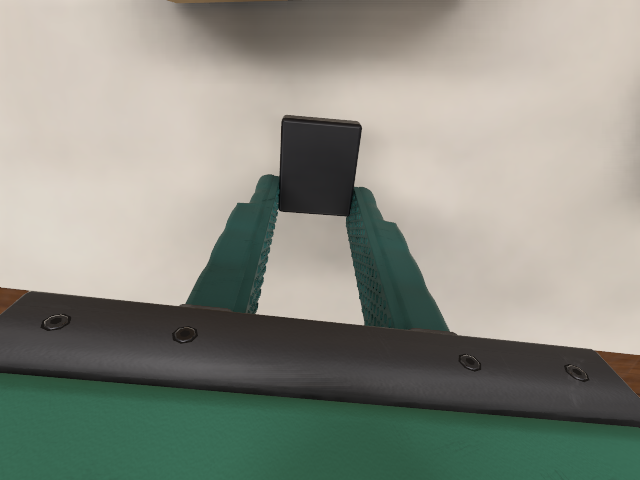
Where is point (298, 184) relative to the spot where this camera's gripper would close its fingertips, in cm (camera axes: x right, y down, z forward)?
(-0.8, -0.7, -1.8)

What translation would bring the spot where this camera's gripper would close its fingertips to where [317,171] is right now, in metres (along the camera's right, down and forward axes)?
(0.002, -0.013, -0.021)

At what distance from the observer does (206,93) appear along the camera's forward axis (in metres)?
0.235

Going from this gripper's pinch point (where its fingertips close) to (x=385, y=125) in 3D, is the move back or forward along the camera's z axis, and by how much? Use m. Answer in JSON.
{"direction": "forward", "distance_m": 0.039}

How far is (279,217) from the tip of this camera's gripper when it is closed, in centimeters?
7.6

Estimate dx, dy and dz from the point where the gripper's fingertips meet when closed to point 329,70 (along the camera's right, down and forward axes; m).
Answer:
(0.009, -0.086, 0.023)

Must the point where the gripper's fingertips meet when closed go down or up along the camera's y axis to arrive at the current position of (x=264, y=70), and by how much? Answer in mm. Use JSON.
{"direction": "up", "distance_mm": 85}

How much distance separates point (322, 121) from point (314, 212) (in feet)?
0.158

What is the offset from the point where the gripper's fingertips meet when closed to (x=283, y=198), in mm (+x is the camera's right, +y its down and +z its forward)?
(-16, 0, -14)

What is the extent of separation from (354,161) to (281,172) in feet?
0.125

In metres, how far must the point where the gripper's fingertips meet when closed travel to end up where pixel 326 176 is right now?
0.023

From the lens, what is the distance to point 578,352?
8.4 cm

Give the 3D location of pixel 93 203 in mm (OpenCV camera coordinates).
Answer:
(-169, -27, 269)

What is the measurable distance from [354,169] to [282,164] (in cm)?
3.7

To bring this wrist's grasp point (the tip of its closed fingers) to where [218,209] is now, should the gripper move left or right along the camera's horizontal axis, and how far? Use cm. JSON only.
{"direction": "left", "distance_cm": 7.4}

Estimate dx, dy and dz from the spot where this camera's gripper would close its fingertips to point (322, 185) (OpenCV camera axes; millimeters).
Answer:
(5, -6, -17)

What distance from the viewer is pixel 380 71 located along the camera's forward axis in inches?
9.09

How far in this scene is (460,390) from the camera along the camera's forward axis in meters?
0.068

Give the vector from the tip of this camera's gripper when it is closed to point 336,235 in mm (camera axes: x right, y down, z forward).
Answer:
(16, 19, 78)

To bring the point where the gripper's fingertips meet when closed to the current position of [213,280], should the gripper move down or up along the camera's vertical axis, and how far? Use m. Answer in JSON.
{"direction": "down", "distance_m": 0.034}
